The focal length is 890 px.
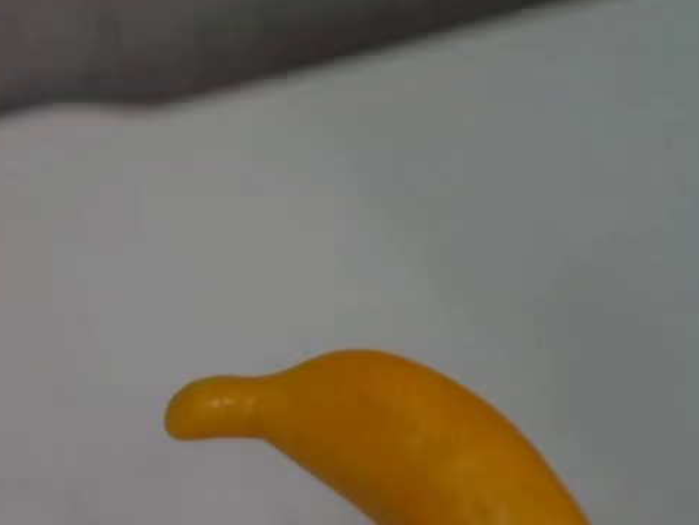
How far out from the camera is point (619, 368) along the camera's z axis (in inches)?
13.35

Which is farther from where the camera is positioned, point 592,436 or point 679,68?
point 679,68

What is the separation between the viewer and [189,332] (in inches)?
13.51

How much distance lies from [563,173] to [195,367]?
0.607 ft

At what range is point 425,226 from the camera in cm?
38.0

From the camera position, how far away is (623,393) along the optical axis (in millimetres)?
332

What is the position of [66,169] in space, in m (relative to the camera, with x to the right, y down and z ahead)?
(-0.125, -0.041, 0.393)

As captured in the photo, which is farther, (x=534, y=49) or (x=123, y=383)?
(x=534, y=49)

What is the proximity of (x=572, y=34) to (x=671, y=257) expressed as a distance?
148mm

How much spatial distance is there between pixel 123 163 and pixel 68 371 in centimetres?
10.7

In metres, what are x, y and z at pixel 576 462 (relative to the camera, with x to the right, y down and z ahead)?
(0.079, 0.070, 0.313)

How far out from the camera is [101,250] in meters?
0.367

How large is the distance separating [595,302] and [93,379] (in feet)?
0.644

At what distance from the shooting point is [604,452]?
0.317 metres

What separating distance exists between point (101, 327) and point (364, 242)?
0.365 ft

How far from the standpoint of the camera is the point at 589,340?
34.6 centimetres

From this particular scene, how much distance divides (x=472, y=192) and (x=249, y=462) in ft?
0.517

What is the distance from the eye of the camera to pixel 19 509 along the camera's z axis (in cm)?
29.6

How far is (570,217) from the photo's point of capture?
1.264ft

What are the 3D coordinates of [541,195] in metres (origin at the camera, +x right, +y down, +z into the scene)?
(0.084, -0.029, 0.393)
